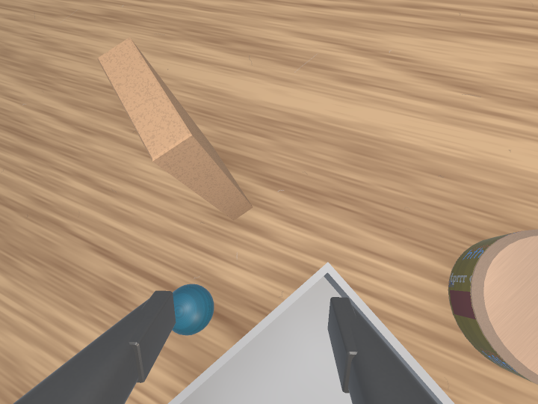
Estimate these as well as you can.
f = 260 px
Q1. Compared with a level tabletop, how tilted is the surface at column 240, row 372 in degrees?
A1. Roughly 0°.

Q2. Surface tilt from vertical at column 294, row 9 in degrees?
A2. Roughly 90°.

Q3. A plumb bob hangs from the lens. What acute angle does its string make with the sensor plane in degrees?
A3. Roughly 71°.

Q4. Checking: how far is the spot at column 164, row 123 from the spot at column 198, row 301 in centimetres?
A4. Roughly 11.9 cm.

